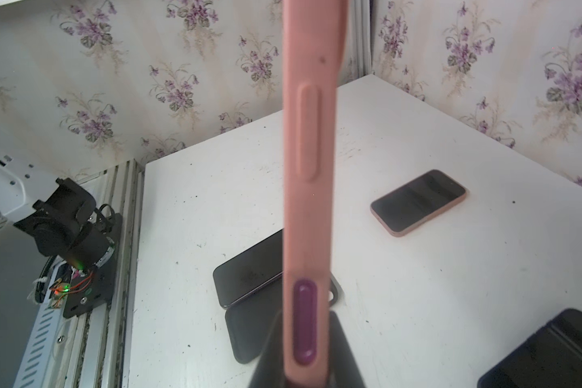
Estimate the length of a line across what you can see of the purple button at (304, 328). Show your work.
Real span ≈ 2.0 cm
Edges: (304, 278), (304, 365)
Span in pixels = 365 - 278 = 87 px
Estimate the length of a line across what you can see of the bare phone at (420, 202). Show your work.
Real span ≈ 7.0 cm
Edges: (408, 182), (429, 218)
Span in pixels = √((429 - 408)² + (218 - 182)²) = 42 px
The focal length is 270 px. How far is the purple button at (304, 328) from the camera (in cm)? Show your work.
Distance = focal length · real span / span in pixels = 270 · 2.0 / 87 = 6.2 cm
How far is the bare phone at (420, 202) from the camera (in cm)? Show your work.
Distance = focal length · real span / span in pixels = 270 · 7.0 / 42 = 45.0 cm
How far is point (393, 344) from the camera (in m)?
0.321
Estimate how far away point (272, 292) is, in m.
0.390
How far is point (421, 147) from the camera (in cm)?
56.2
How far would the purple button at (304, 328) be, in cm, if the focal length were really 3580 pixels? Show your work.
Distance = focal length · real span / span in pixels = 3580 · 2.0 / 87 = 82.3 cm
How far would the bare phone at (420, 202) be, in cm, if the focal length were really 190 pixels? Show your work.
Distance = focal length · real span / span in pixels = 190 · 7.0 / 42 = 31.7 cm
